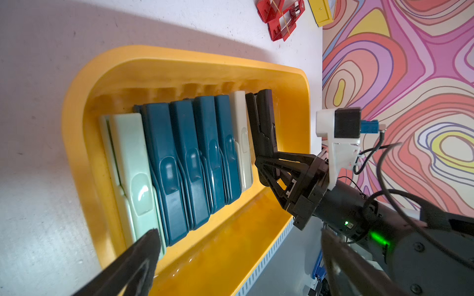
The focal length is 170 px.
**Question:** vertical distance from gripper axis to the pale green pliers located at (130,158) (gripper frame)? No need to be exact.
**Answer:** up by 2 centimetres

**Question:** Which ways, and how much each, should the gripper shift so its fingertips land on the beige pliers located at (240,128)? No need to be exact.
**Answer:** right by 0 centimetres, up by 0 centimetres and forward by 15 centimetres

**Question:** is the pale green pliers located at (130,158) more right than the gripper fingers
**Answer:** no

